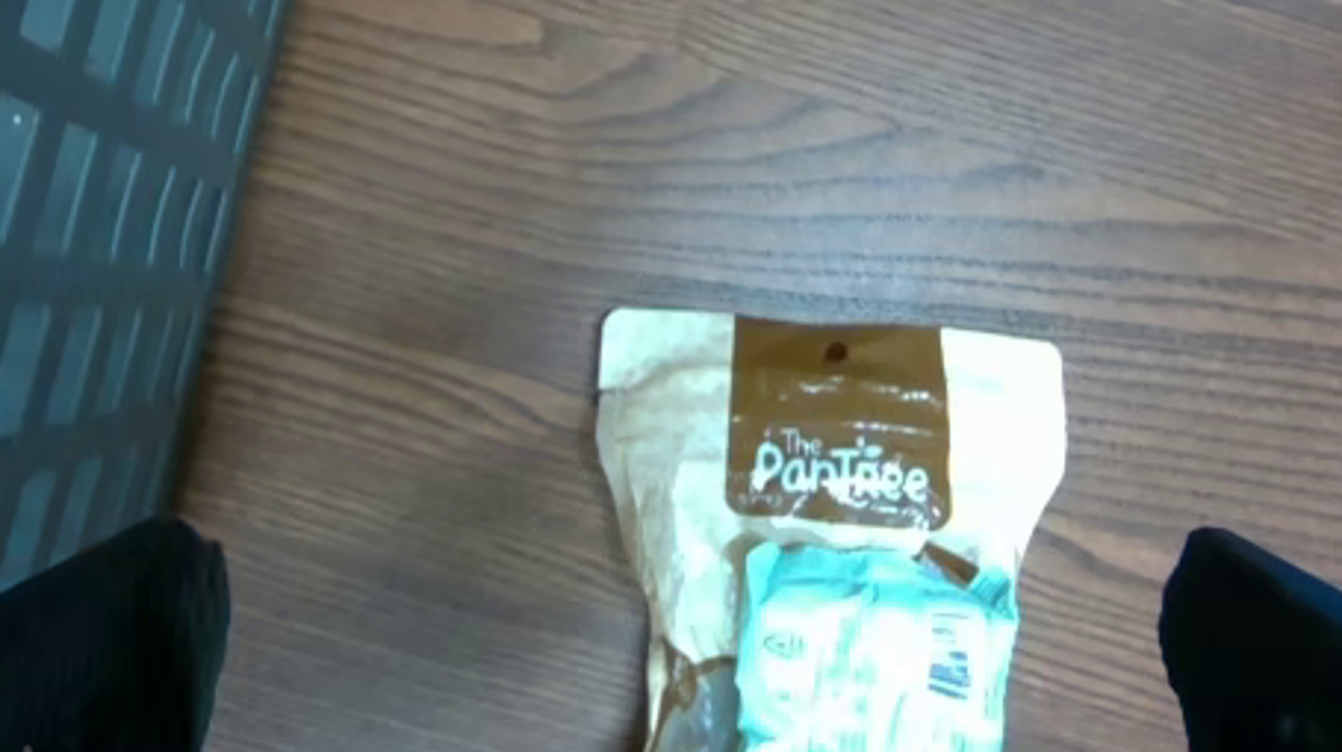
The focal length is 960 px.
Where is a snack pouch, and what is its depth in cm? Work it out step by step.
Pixel: (833, 455)
Opposite edges: (623, 538), (1027, 538)
Apparent size = 1027 − 623 = 404 px
True size ≈ 12.9 cm
Depth = focal length × true size / apparent size = 960 × 12.9 / 404 = 30.7 cm
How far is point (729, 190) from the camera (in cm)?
34.1
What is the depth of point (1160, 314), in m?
0.344
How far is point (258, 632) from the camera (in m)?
0.316
